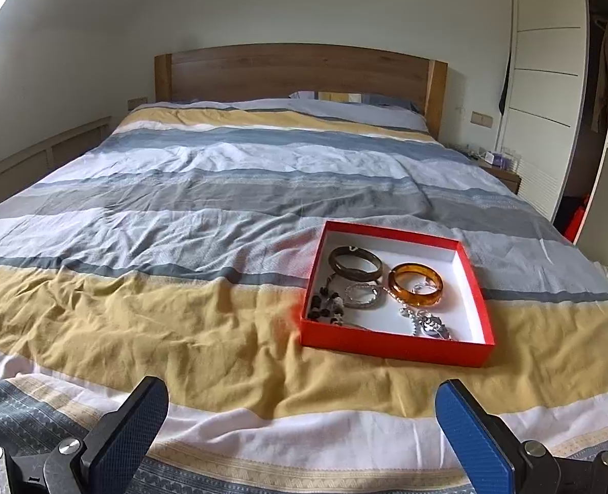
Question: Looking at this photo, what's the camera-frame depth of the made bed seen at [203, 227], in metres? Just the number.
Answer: 0.504

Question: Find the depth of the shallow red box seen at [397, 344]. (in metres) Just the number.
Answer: 0.283

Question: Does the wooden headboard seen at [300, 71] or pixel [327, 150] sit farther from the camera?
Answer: wooden headboard seen at [300, 71]

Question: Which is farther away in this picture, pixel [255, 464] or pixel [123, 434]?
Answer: pixel [255, 464]

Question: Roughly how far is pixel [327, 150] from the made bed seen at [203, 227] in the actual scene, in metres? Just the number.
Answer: 0.629

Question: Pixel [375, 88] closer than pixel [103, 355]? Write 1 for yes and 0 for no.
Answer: 0

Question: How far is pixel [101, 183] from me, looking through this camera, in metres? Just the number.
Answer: 0.725

